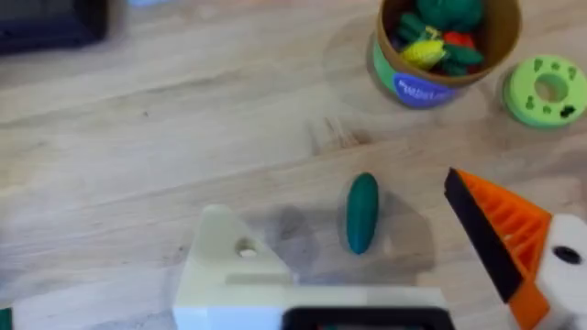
### Along the viewing direction, how far away is the spot at pixel (31, 72)? Roughly is fine. Say it as you would aloud.
four hundred fifty-three millimetres

### Let me know the depth of the spot at pixel (454, 53). Roughly is fine. Say it as you would aloud.
three hundred twenty-five millimetres

### farther from camera: the spot at pixel (415, 35) or the spot at pixel (459, 92)?
the spot at pixel (459, 92)

### Tell me how far it is between the spot at pixel (168, 222) and the spot at pixel (459, 92). Roughly is fine. Say it as you would aloud.
three hundred ninety-one millimetres

### Can you measure the spot at pixel (389, 228) to the spot at pixel (454, 53)? Roughly is fine. Say it as you would aloud.
one hundred ninety-six millimetres

### What is the depth value of the spot at pixel (168, 222)? Roughly is fine. Say it as you would aloud.
four hundred millimetres

### Along the viewing direction, how far away is the spot at pixel (287, 183)? Roughly is fine. Say it as you would aloud.
four hundred two millimetres

### Estimate the distance from the camera to the spot at pixel (389, 228). Roughly is fine. Say it as you would aloud.
three hundred eighty-four millimetres

